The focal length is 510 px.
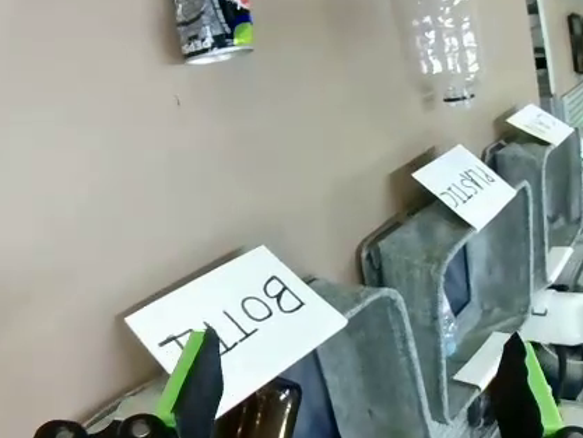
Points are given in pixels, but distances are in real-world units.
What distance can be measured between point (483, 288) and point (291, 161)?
0.434 m

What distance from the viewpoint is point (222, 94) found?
397 millimetres

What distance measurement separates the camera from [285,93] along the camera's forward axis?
1.469ft

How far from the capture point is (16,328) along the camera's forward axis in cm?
28.5

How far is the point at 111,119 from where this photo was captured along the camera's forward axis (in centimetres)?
32.9

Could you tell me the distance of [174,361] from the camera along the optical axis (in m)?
0.311

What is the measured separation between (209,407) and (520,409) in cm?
8.1

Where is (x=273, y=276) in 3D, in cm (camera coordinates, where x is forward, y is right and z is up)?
(38.6, -1.4, -4.4)

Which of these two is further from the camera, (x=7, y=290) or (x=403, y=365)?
(x=403, y=365)

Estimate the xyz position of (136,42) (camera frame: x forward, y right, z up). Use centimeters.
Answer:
(33.7, -11.2, 12.5)

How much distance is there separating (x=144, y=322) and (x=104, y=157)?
0.377ft

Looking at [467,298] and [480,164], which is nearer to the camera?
[480,164]

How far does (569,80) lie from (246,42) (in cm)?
191.1

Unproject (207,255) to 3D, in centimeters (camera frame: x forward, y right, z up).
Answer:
(39.4, -6.6, -2.8)

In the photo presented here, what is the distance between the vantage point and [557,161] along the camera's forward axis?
3.016 ft

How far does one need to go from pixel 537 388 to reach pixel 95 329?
0.294m

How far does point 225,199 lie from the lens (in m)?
0.406

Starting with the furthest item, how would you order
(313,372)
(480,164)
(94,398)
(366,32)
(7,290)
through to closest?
(480,164) → (366,32) → (313,372) → (94,398) → (7,290)

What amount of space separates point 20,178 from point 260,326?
0.623 ft

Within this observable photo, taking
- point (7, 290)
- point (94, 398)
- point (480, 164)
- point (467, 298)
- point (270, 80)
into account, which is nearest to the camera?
point (7, 290)

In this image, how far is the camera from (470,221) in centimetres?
52.0

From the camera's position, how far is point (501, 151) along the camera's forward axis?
2.470 ft
